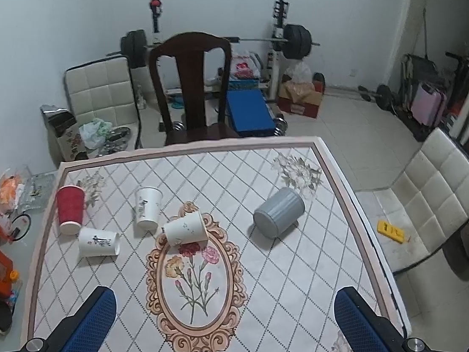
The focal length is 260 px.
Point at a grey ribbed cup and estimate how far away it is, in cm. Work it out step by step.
Position in the image: (279, 212)
Edges: (259, 232), (298, 193)
Size in the image = sqrt((298 - 259)**2 + (232 - 193)**2) = 55 px
Physical size ~ 12.8 cm
Depth = focal length * physical size / size in the image = 260 * 12.8 / 55 = 60.5 cm
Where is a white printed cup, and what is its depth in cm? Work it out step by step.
Position in the image: (146, 207)
Edges: (144, 231), (150, 187)
Size in the image = sqrt((150 - 144)**2 + (231 - 187)**2) = 44 px
Physical size ~ 10.9 cm
Depth = focal length * physical size / size in the image = 260 * 10.9 / 44 = 64.4 cm
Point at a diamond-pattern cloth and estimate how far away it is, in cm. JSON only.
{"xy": [282, 290], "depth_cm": 54.0}
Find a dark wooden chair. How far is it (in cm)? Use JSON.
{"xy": [191, 85], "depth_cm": 123.1}
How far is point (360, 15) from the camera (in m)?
1.806
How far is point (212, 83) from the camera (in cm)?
220.0
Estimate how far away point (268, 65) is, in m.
2.134
